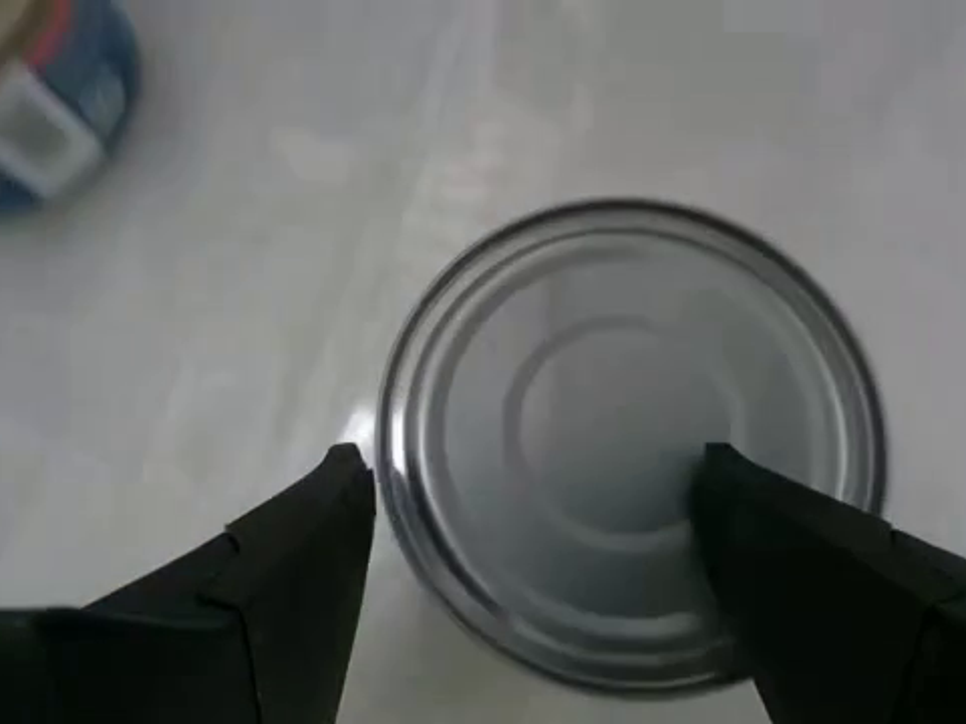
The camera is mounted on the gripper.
Q: Does the extended centerline of the gripper come within 2 inches of the silver tin at (622, 338)? Write 1 for yes and 0 for no.
A: 1
Q: What planar move lines the claw up with the blue-and-red labelled tin at (15, 137), no forward motion? Round it. Write numbers in words.
A: five inches to the left, two inches up
